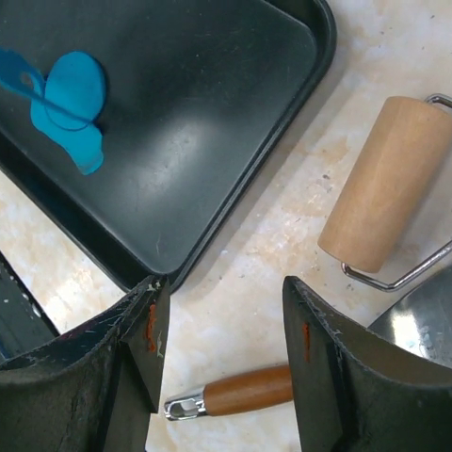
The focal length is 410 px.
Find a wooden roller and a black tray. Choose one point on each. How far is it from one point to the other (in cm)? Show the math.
Wooden roller: pixel (410, 137), depth ≈ 21.2 cm
Black tray: pixel (216, 63), depth ≈ 29.4 cm
Gap across the image ≈ 12.7 cm
Depth gap = 29.4 - 21.2 = 8.2 cm
Straight-line distance = sqrt(gap across the image^2 + depth gap^2) = sqrt(12.7^2 + 8.2^2) = 15.1 cm
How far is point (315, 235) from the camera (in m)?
0.273
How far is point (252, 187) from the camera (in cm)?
28.8
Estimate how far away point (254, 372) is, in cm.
28.1
